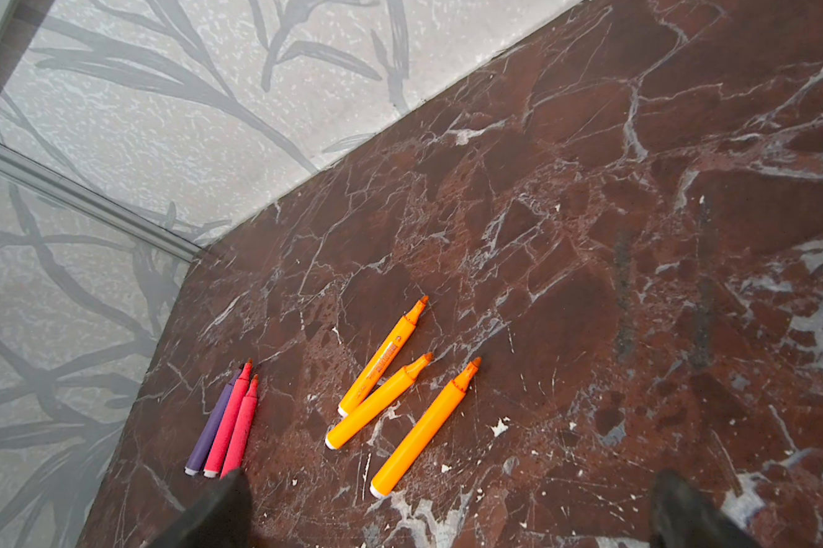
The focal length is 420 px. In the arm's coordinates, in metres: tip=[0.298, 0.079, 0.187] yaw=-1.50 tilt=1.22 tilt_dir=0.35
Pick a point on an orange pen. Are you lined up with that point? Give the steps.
Orange pen: at (450, 397)
Going straight down, the gripper lands at: (659, 542)
Offset right in the image ≈ -0.117 m
Offset up in the image ≈ 0.090 m
Image right, in the arm's axes = (cos(yaw), sin(yaw)) = (cos(-1.50), sin(-1.50)) = (0.071, -0.997)
Image up, in the arm's axes = (-sin(yaw), cos(yaw)) = (0.997, 0.071)
Move = offset right × image right + offset up × image up = -0.117 × (0.071, -0.997) + 0.090 × (0.997, 0.071) = (0.081, 0.123) m
Target = tip + move = (0.298, 0.079) + (0.081, 0.123) = (0.379, 0.202) m
Length of the move = √(0.081² + 0.123²) = 0.147 m
Lined up (within 0.02 m)? 0.147 ≥ 0.02, so no
